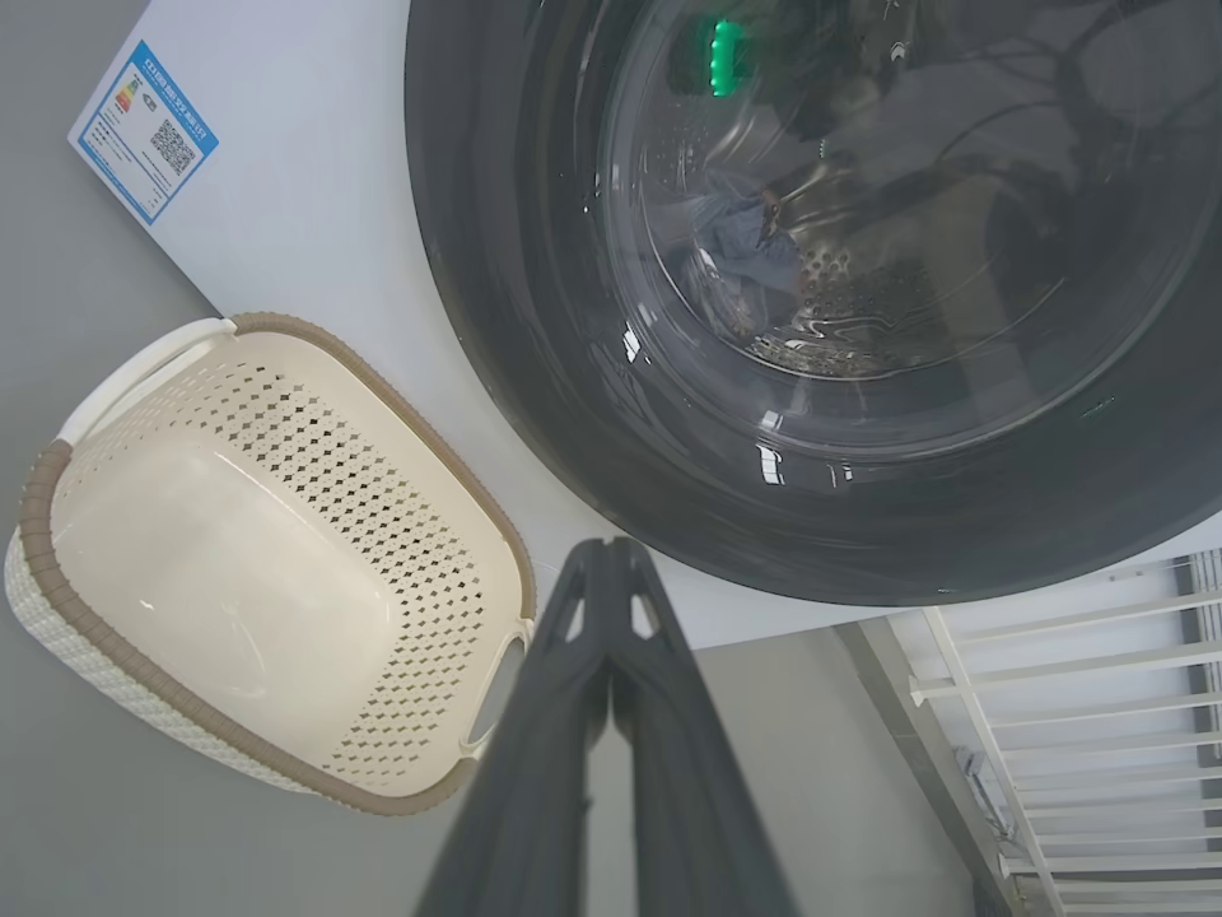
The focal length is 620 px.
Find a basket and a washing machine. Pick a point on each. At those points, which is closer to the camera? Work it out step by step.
Basket: pixel (266, 564), depth ≈ 45.9 cm
Washing machine: pixel (900, 301), depth ≈ 36.0 cm
Depths: 36.0 < 45.9
Closer: washing machine
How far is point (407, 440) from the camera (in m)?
0.439
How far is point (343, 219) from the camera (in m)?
0.379
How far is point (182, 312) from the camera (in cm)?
45.0
